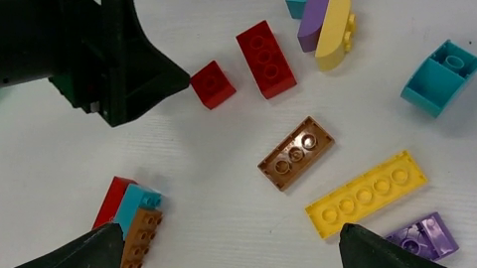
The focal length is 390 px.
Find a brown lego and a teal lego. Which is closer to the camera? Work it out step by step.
Brown lego: at (306, 144), depth: about 34.3 cm
Teal lego: at (449, 68), depth: about 27.8 cm
Compare the depths: 27.8 < 34.3
Answer: teal lego
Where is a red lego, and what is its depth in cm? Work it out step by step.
Position in the image: (268, 65)
Edge pixels: (250, 29), (281, 91)
Apparent span = sqrt((281 - 250)^2 + (91 - 29)^2) = 69 px
Physical span: about 6.5 cm
Depth = focal length * physical span / apparent span = 390 * 6.5 / 69 = 36.7 cm
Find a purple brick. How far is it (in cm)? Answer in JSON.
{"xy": [427, 238], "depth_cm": 28.8}
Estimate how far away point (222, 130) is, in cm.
37.7
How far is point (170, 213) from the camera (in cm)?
38.4
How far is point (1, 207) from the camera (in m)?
0.46
